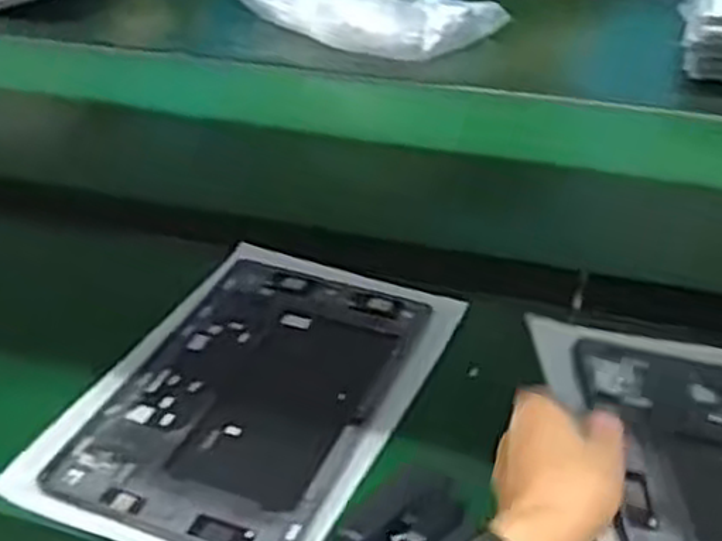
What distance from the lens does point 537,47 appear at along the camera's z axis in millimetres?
1577

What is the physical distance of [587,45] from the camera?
1541mm

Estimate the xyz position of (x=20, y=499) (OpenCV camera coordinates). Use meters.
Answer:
(-0.203, 0.135, 0.575)

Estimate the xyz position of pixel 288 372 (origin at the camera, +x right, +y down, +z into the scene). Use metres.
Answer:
(-0.051, 0.070, 0.675)

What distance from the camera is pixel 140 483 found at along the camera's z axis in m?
0.589

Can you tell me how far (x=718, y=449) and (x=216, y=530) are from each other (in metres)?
0.289

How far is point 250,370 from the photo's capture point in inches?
26.66

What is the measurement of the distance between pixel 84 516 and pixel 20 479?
0.065m

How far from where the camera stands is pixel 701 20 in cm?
100.3

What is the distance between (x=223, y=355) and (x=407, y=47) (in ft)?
1.784

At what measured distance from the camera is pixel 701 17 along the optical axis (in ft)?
3.296

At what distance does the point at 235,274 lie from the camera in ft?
2.496

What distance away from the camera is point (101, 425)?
62.9 cm

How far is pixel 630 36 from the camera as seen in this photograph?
58.73 inches

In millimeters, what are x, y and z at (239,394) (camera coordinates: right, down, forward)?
(-84, 84, 659)

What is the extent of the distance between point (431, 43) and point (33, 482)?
0.708 m

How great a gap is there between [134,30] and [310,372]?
35.42 inches

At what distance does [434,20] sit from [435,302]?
1.625ft
